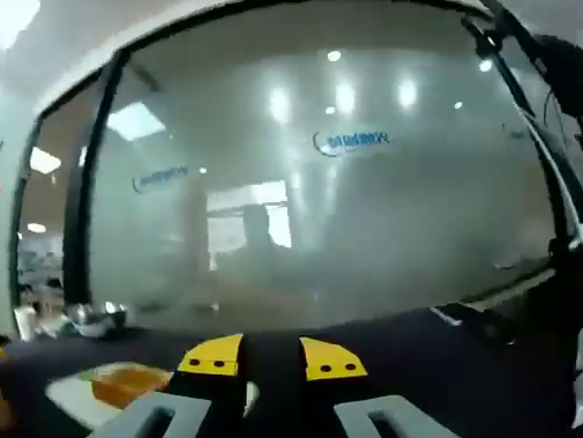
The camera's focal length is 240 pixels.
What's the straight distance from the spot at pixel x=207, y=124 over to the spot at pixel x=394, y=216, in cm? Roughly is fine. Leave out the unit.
69
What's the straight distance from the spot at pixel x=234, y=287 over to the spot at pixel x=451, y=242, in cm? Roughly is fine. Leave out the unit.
68
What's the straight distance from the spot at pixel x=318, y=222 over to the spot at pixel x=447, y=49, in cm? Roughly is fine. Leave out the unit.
108
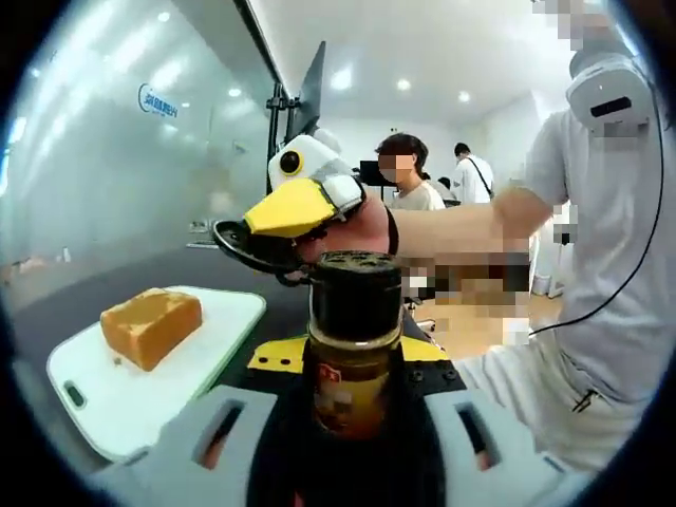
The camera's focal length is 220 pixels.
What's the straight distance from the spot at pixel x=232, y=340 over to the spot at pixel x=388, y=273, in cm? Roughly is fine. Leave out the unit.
18
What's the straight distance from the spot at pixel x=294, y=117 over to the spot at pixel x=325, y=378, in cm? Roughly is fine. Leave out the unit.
111
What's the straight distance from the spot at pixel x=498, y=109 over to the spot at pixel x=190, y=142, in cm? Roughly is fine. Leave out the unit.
349
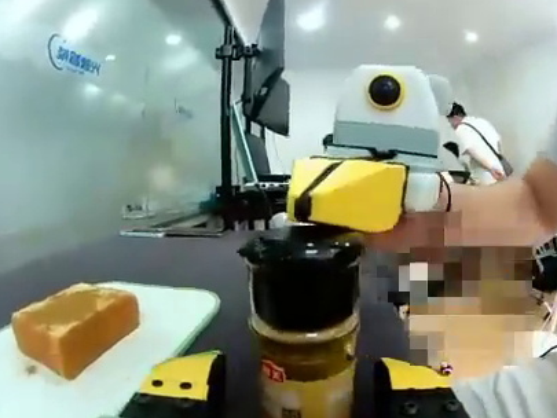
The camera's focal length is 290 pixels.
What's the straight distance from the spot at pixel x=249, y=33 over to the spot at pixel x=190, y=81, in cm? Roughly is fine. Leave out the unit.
137
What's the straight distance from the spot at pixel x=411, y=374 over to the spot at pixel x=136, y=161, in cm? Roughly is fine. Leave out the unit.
114
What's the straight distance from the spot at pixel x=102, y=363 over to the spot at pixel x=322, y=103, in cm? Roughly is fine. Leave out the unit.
367
